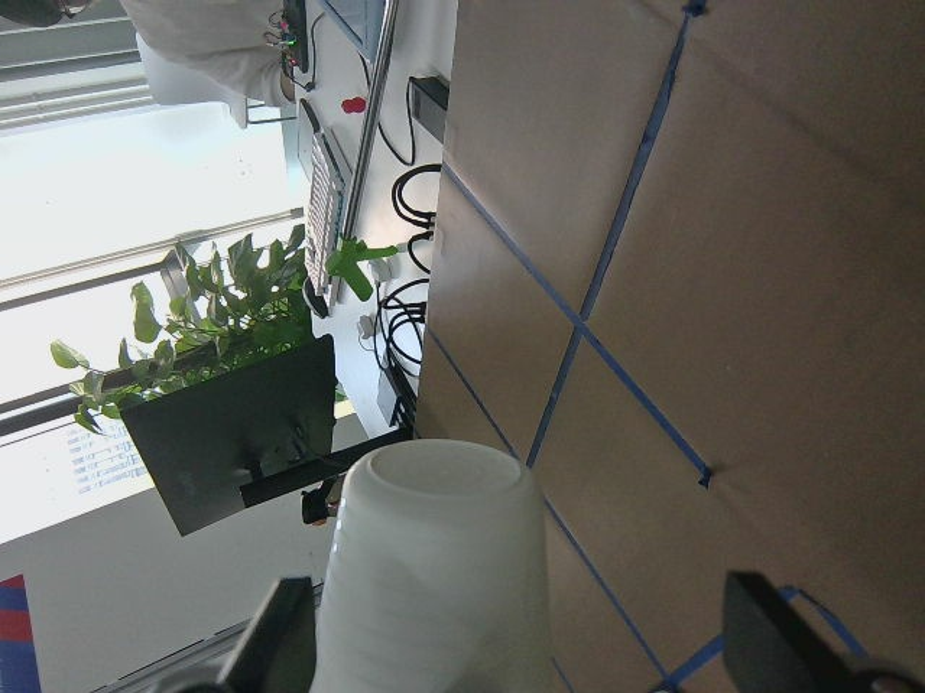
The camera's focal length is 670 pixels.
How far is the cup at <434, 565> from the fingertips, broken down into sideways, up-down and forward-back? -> left 0.02 meters / up 0.00 meters / forward 0.01 meters
